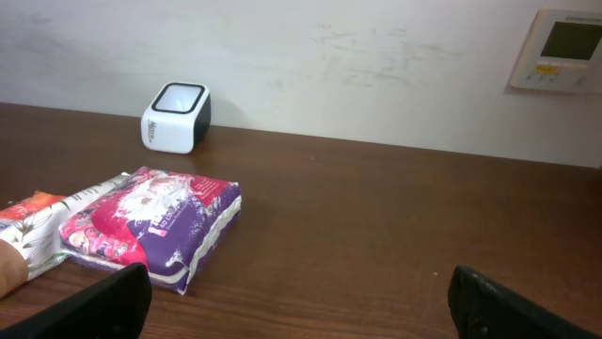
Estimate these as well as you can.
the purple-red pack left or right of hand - Left.
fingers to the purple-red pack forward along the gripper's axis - 16 cm.
